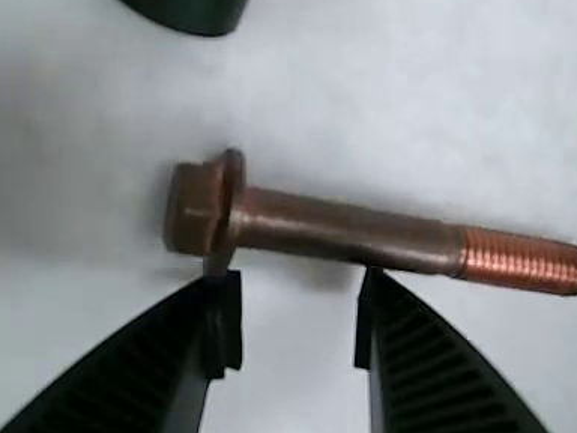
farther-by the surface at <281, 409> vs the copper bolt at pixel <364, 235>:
4 centimeters.
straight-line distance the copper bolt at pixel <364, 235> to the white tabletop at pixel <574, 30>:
5 centimeters.
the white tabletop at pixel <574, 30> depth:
10 centimeters.
